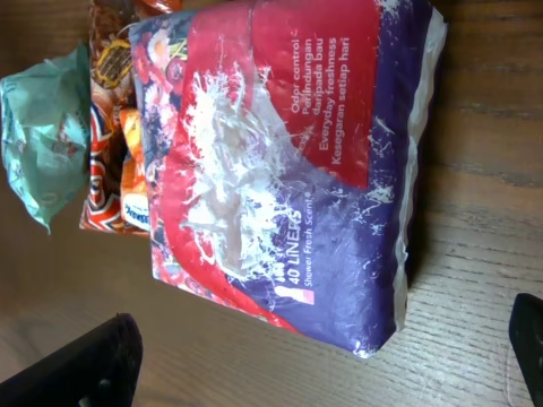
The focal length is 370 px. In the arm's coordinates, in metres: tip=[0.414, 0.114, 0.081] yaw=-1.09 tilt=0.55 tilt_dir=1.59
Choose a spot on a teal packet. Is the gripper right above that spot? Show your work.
Teal packet: at (44, 92)
Where the gripper would land: (366, 284)
Gap right in the image ~ -0.209 m
Gap up in the image ~ 0.074 m
Image right, in the arm's axes = (cos(yaw), sin(yaw)) = (cos(-1.09), sin(-1.09)) = (0.462, -0.887)
Image up, in the arm's axes = (-sin(yaw), cos(yaw)) = (0.887, 0.462)
Move = gap right * image right + gap up * image up = -0.209 * (0.462, -0.887) + 0.074 * (0.887, 0.462) = (-0.031, 0.220) m
Target = tip + move = (0.414, 0.114) + (-0.031, 0.220) = (0.383, 0.334) m
Distance to move = sqrt((-0.031)**2 + 0.220**2) = 0.222 m
Lined up (within 0.02 m)? 0.222 >= 0.02, so no
